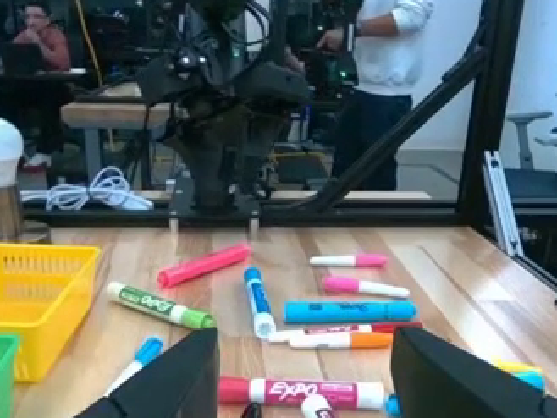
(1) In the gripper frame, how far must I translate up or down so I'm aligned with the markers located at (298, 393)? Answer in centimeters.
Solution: 16.2 down
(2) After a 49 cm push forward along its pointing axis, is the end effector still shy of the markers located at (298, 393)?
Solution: no
